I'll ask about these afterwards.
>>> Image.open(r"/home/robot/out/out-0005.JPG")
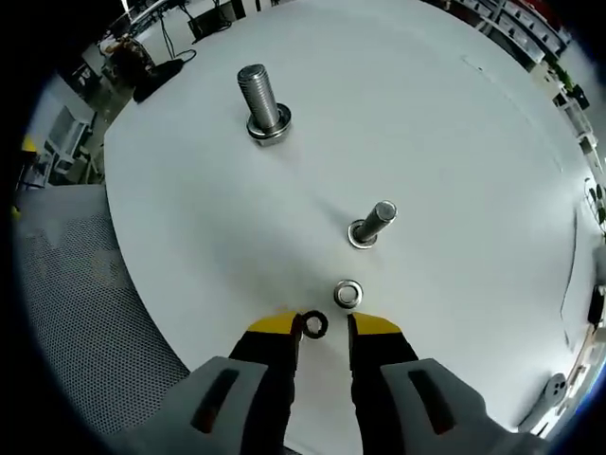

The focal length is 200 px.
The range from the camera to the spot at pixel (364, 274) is 12.6 cm.
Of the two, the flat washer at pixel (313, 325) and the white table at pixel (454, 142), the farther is the white table.
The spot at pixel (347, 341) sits 11.6 cm from the camera.
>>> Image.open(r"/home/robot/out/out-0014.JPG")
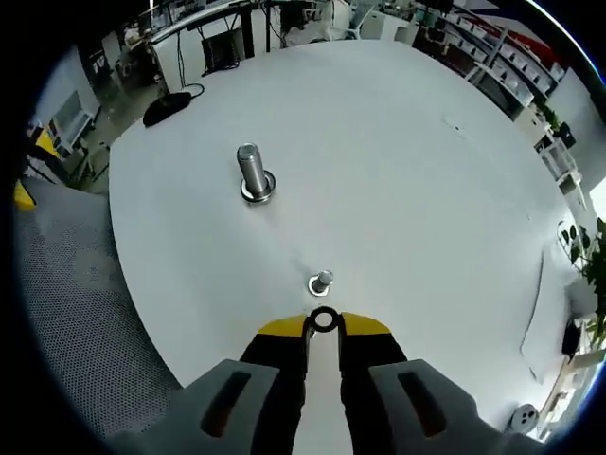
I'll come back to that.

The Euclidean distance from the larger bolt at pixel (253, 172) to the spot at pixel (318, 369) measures 18.1 cm.
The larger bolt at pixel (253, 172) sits 15.9 cm from the camera.
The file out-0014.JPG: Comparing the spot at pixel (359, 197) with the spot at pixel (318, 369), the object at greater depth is the spot at pixel (359, 197).
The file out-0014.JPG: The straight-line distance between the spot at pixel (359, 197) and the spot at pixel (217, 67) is 45.7 cm.
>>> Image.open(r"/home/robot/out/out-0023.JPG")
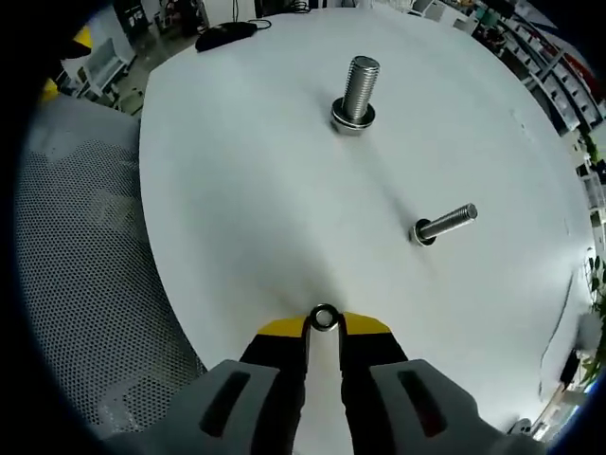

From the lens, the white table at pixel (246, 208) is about 13.1 cm away.
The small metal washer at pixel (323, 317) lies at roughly 11.3 cm from the camera.
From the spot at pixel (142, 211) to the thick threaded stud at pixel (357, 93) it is 20.2 cm.
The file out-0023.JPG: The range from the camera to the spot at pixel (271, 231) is 12.8 cm.
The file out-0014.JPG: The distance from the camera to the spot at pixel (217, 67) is 32.0 cm.
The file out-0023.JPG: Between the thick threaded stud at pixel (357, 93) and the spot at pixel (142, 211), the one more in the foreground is the thick threaded stud at pixel (357, 93).
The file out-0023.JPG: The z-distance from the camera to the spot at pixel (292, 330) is 8.6 cm.
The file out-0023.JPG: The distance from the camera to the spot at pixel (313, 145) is 14.4 cm.
